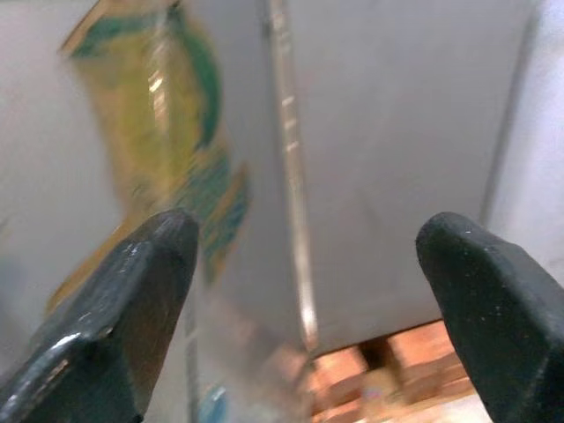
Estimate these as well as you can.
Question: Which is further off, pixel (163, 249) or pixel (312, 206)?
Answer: pixel (312, 206)

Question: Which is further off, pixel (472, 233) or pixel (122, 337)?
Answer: pixel (472, 233)

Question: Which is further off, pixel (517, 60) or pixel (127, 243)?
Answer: pixel (517, 60)

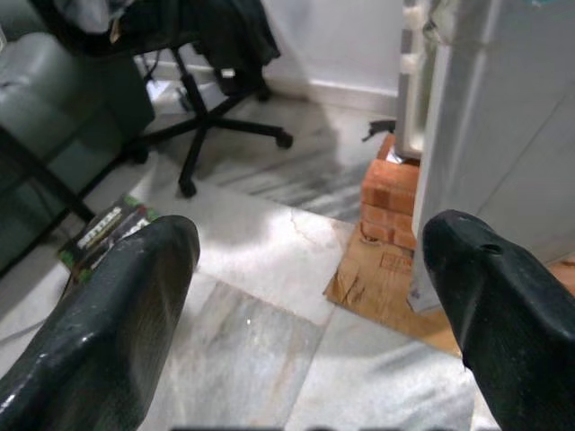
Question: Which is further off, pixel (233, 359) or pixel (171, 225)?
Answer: pixel (233, 359)

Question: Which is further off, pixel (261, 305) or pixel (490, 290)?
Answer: pixel (261, 305)

